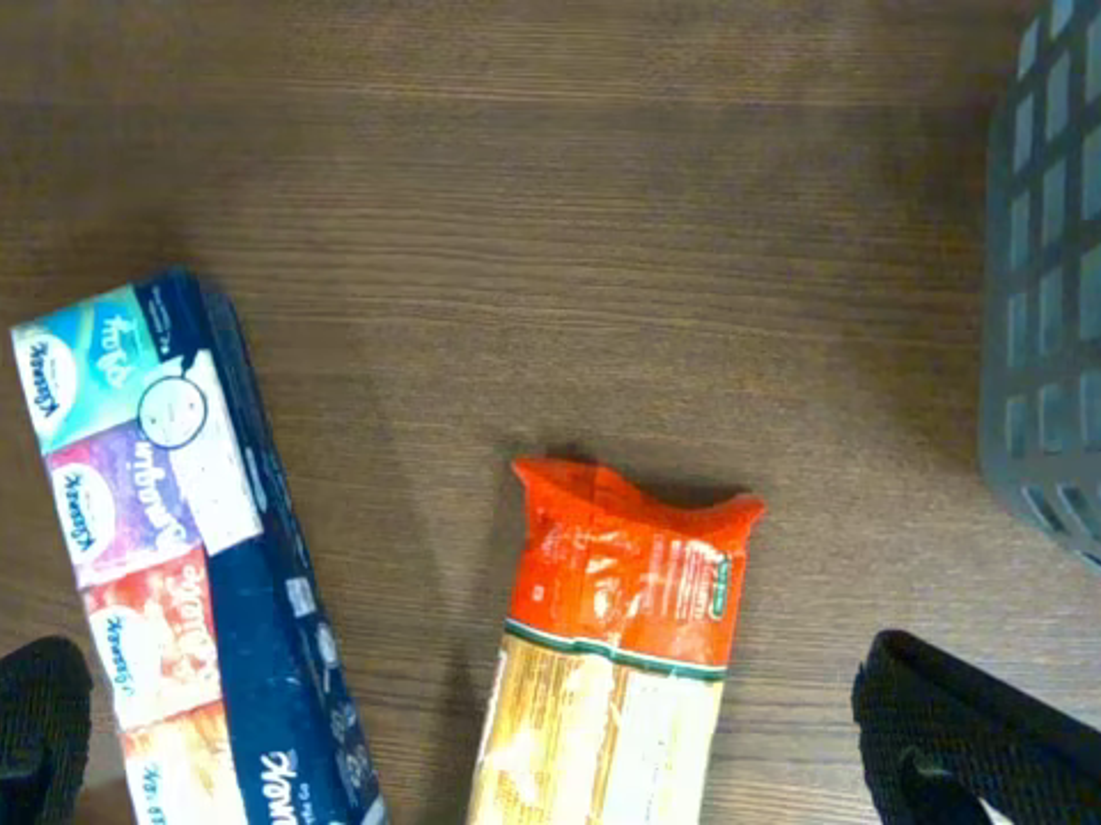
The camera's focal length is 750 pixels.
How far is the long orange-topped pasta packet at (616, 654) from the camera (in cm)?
27.2
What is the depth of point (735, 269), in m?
0.315
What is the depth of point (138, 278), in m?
0.350
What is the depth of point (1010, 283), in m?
0.263
